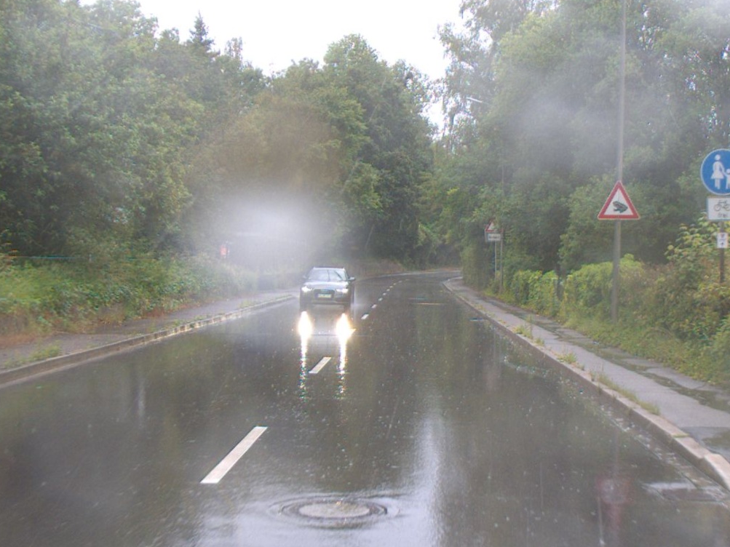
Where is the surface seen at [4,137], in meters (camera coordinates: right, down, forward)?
(-7.47, -2.70, 24.97)

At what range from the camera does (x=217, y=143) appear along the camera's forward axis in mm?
49680

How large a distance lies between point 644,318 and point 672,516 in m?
14.7

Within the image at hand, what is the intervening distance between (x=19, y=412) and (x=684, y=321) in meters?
11.6

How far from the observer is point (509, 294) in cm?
5018

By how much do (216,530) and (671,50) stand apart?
109 ft

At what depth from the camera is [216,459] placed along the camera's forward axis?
9.61 meters

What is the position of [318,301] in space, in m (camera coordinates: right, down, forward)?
(-1.71, 0.99, 43.61)

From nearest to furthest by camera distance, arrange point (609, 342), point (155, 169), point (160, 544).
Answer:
point (160, 544)
point (609, 342)
point (155, 169)

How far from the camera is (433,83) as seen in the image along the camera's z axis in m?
65.9

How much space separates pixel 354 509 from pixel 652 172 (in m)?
34.3

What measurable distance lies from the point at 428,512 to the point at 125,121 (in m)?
18.5

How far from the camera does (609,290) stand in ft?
82.7

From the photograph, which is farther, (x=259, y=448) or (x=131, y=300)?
(x=131, y=300)

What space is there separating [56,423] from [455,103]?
49.4 meters

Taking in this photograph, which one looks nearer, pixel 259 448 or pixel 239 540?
pixel 239 540

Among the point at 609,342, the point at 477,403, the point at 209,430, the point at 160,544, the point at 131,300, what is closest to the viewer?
the point at 160,544

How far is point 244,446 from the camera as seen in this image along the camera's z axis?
1025 centimetres

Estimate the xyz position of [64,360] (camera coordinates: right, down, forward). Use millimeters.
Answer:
(-4466, 1236, 17894)

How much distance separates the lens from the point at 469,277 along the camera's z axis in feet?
260

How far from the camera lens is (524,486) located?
851 cm

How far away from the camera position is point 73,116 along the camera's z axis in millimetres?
25176

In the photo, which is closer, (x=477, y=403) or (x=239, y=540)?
(x=239, y=540)
